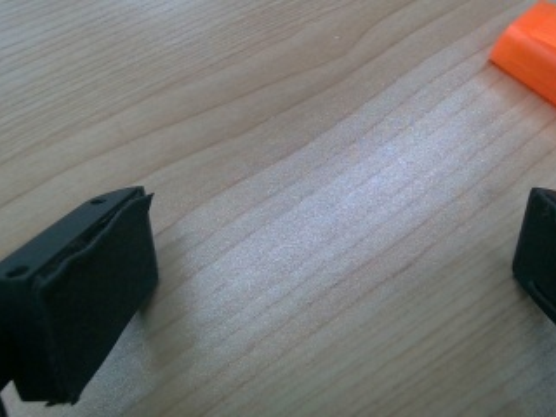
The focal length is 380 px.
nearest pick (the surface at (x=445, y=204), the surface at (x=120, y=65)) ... surface at (x=445, y=204)
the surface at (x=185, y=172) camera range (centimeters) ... 11
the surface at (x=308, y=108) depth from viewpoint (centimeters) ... 12
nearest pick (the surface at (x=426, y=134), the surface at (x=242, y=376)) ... surface at (x=242, y=376)
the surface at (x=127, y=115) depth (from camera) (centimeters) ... 12
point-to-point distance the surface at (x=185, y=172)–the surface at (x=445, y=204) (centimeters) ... 7
